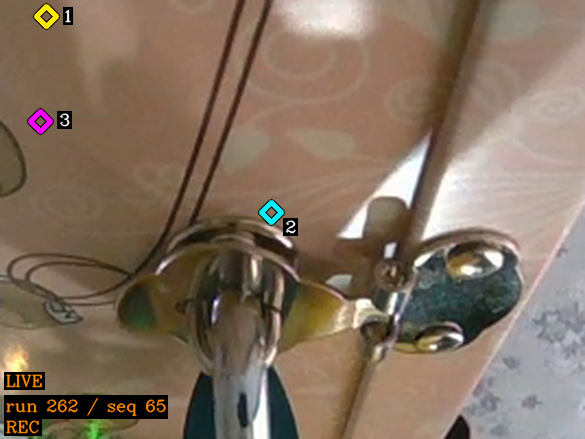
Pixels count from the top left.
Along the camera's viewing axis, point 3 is 7.4 centimeters out.
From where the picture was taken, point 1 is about 6.5 centimeters away.
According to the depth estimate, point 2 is 8.4 centimeters from the camera.
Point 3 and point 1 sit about 1.2 centimeters from each other.
